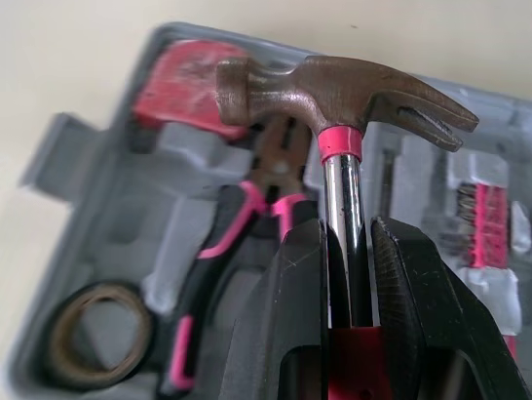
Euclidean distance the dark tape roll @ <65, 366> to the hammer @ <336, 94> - 155 mm
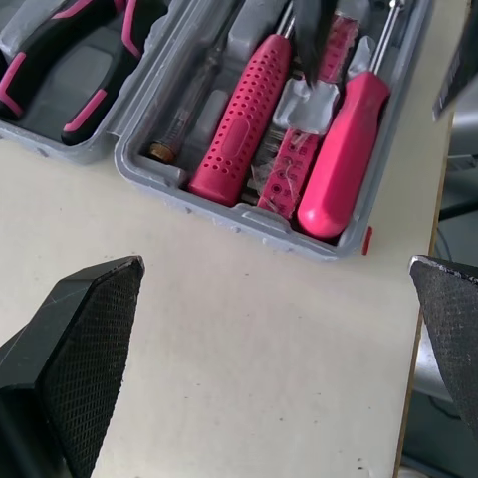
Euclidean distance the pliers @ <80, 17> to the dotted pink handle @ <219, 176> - 120 mm
